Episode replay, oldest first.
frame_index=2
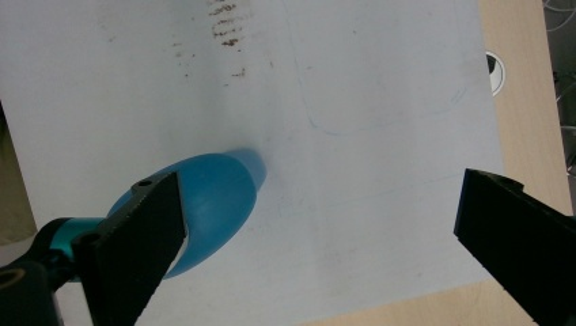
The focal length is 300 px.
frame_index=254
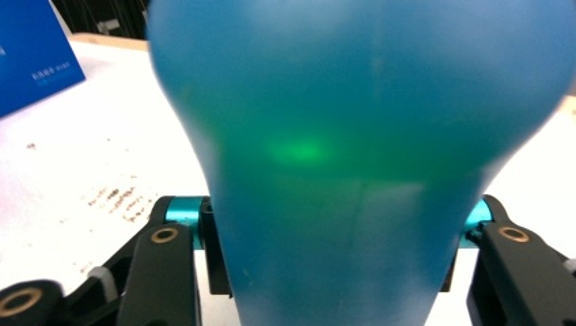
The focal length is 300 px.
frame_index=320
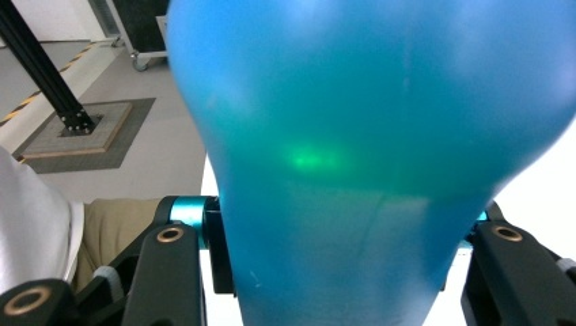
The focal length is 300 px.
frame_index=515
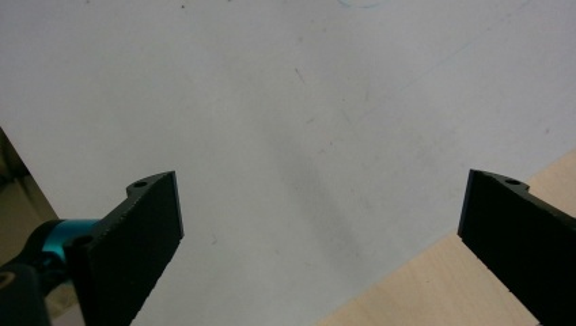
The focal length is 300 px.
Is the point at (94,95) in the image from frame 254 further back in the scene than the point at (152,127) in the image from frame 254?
Yes.
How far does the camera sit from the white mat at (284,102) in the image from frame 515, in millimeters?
About 250 millimeters.
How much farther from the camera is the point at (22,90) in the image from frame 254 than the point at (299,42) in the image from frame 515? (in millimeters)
96 millimeters.
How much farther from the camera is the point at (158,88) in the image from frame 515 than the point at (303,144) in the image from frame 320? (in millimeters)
209 millimeters.
